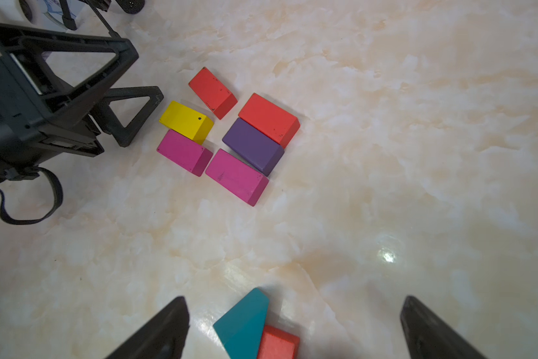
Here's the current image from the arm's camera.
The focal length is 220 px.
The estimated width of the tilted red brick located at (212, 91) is 2.9 centimetres.
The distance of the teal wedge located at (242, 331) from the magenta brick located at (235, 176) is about 12.0 centimetres.
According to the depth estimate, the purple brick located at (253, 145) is 21.4 centimetres from the camera.
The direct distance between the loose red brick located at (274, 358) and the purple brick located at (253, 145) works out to 16.6 centimetres.
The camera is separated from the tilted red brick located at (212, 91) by 24.8 centimetres.
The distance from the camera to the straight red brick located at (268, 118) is 21.8 centimetres.
